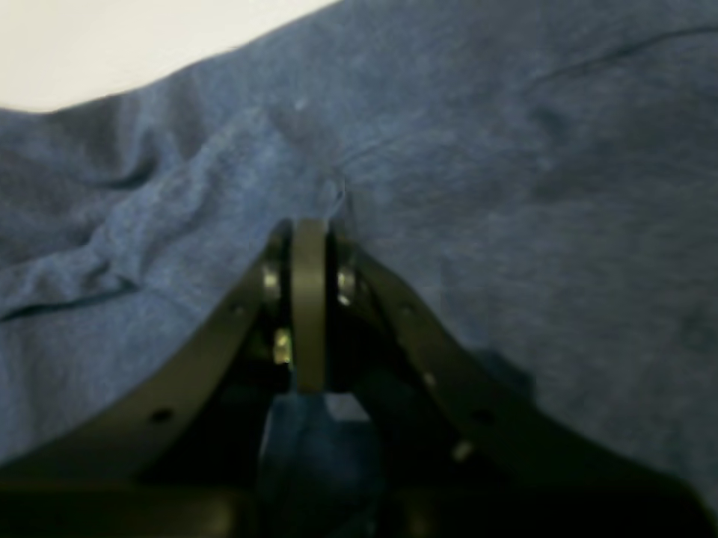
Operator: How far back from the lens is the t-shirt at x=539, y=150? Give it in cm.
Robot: 14.6 cm.
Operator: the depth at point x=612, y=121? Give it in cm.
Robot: 14.1 cm.
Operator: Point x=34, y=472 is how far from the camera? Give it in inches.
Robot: 1.8 in.
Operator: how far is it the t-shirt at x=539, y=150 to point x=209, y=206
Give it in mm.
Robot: 118 mm.
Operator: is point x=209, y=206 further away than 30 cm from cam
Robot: No.
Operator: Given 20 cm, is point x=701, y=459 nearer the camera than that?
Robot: Yes.
